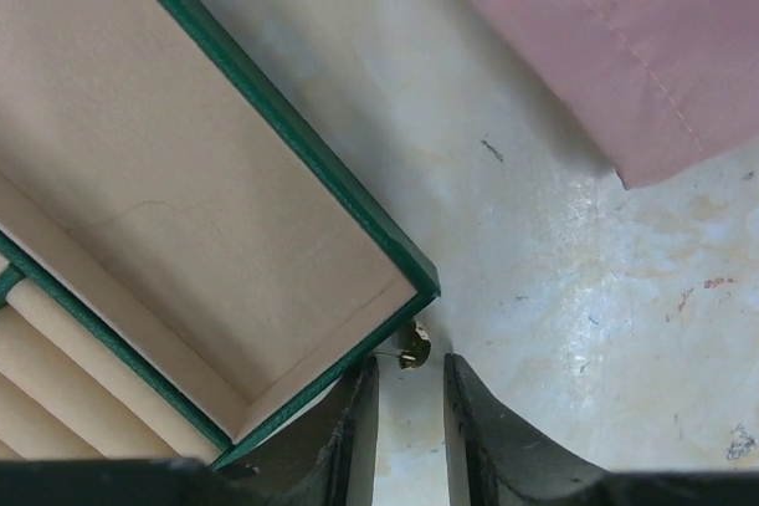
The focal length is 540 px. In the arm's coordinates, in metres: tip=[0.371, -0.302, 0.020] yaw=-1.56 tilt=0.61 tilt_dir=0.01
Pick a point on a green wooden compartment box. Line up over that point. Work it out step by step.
Green wooden compartment box: at (88, 131)
Spot straight below the gripper: (410, 365)
Offset right in the picture ≈ -0.078 m
Offset up in the picture ≈ 0.064 m
Picture right, in the arm's axes = (cos(yaw), sin(yaw)) = (cos(-1.56), sin(-1.56)) = (0.011, -1.000)
Picture up, in the arm's axes = (-sin(yaw), cos(yaw)) = (1.000, 0.011)
Move = offset right · picture right + offset up · picture up = -0.078 · (0.011, -1.000) + 0.064 · (1.000, 0.011) = (0.063, 0.079) m
Target = tip + move = (0.371, -0.302) + (0.063, 0.079) = (0.434, -0.223) m
Distance to move = √(0.063² + 0.079²) = 0.101 m
Already lined up (within 0.02 m)? 0.101 ≥ 0.02, so no
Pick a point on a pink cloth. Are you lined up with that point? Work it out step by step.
Pink cloth: at (681, 75)
Spot straight below the gripper: (410, 365)
Offset right in the picture ≈ 0.057 m
Offset up in the picture ≈ 0.073 m
Picture right, in the arm's axes = (cos(yaw), sin(yaw)) = (cos(-1.56), sin(-1.56)) = (0.011, -1.000)
Picture up, in the arm's axes = (-sin(yaw), cos(yaw)) = (1.000, 0.011)
Move = offset right · picture right + offset up · picture up = 0.057 · (0.011, -1.000) + 0.073 · (1.000, 0.011) = (0.074, -0.056) m
Target = tip + move = (0.371, -0.302) + (0.074, -0.056) = (0.445, -0.358) m
Distance to move = √(0.074² + (-0.056)²) = 0.093 m
Lined up (within 0.02 m)? 0.093 ≥ 0.02, so no
